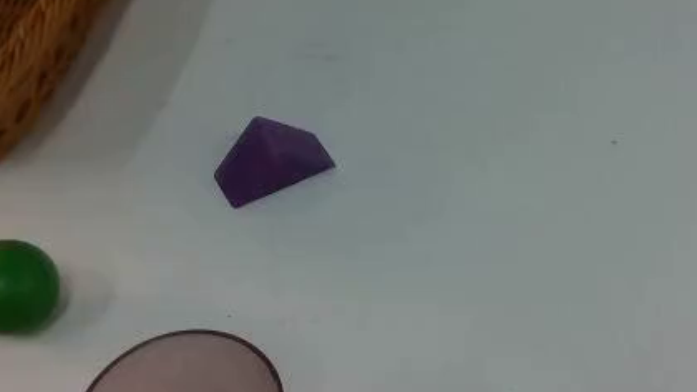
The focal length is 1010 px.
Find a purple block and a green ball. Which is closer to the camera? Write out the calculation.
Purple block: at (274, 158), depth ~ 51.2 cm
Green ball: at (9, 284), depth ~ 44.7 cm
Comparison: 44.7 < 51.2
Closer: green ball
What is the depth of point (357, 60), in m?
0.59
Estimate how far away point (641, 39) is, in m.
0.61
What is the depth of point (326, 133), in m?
0.56
